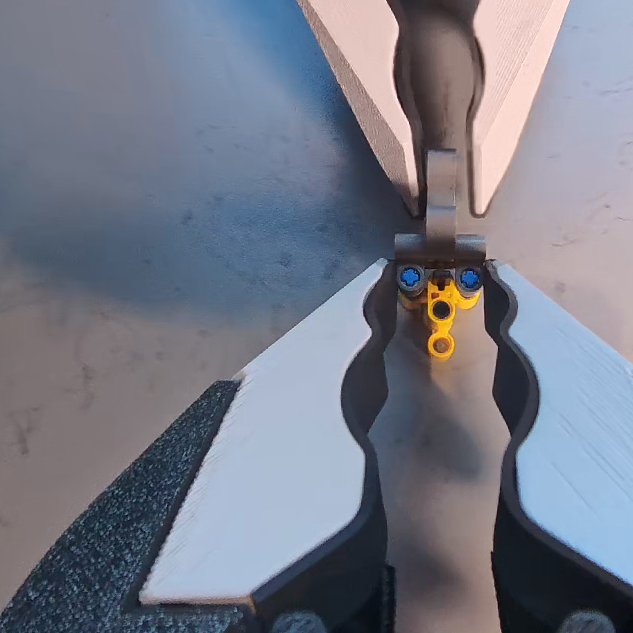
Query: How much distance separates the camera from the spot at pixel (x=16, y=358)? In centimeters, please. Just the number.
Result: 18.4
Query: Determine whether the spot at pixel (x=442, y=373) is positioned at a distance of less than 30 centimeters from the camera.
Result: yep
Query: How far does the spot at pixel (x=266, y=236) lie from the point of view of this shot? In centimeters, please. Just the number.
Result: 18.1
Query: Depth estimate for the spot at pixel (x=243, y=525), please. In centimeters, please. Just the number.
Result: 7.4
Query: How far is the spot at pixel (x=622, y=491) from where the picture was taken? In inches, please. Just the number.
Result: 2.6
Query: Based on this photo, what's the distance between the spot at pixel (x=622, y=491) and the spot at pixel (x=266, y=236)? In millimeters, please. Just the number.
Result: 134
